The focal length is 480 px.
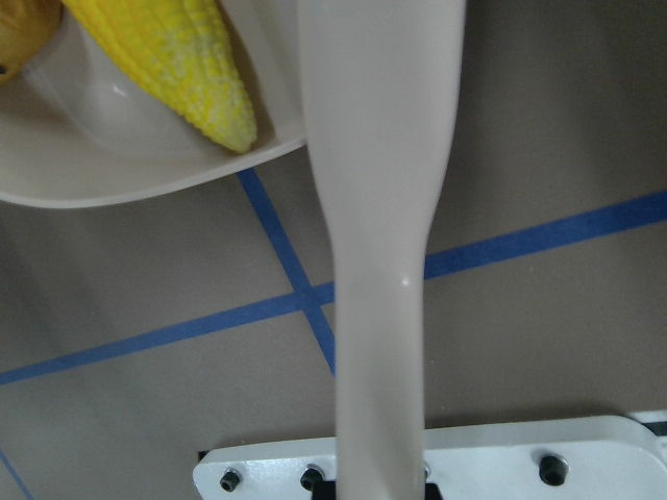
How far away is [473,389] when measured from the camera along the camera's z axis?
8.36 inches

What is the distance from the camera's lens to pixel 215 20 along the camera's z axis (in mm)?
159

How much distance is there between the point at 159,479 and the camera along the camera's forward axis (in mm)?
345

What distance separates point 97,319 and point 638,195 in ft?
0.97

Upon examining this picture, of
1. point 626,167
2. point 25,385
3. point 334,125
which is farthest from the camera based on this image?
point 25,385

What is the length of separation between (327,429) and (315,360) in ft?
0.14

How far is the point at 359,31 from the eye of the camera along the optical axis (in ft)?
0.40

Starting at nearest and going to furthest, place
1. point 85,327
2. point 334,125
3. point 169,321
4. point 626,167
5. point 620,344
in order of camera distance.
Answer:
point 334,125 → point 626,167 → point 620,344 → point 169,321 → point 85,327

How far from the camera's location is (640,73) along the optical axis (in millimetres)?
146

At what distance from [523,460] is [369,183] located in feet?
0.48

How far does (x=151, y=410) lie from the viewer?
12.46 inches

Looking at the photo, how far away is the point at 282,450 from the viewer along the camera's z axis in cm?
26.8

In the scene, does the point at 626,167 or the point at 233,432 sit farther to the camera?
the point at 233,432

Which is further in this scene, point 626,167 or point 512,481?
point 512,481

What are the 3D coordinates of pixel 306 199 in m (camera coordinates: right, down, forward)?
(-0.012, -0.021, 0.210)

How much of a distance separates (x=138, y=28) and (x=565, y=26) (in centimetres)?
13.5

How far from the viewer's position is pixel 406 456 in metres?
0.12

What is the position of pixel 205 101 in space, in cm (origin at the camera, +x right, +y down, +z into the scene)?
(-4.3, -4.9, 15.9)

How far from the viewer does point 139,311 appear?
0.28m

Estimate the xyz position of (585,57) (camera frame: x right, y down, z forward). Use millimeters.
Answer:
(78, -60, 150)

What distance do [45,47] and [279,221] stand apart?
121 mm

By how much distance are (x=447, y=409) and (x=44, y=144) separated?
213 mm

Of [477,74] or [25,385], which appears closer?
[477,74]
